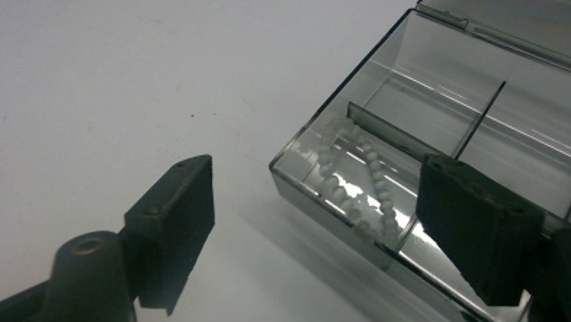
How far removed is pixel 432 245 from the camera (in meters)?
0.15

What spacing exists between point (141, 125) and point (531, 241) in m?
0.21

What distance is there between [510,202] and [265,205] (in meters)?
0.12

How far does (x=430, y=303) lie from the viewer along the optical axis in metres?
0.13

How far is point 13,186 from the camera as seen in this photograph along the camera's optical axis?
195mm

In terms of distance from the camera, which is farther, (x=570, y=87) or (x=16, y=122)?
(x=16, y=122)

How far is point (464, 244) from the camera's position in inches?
3.07

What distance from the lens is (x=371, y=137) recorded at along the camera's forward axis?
17.6cm

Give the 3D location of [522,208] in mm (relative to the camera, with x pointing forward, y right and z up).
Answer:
(67, 51, -10)

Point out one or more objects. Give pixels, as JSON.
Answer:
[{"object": "clear box", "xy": [446, 119]}]

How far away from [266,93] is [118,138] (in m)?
0.10

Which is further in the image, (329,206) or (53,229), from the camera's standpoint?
(53,229)

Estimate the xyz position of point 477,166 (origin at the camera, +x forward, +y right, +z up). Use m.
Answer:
(0.171, 0.105, -0.003)

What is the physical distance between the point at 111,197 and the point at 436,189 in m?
0.17

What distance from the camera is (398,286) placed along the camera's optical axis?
0.15 m

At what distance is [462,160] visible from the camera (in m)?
0.17

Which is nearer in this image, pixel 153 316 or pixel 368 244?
pixel 368 244

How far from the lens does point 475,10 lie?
19.2cm
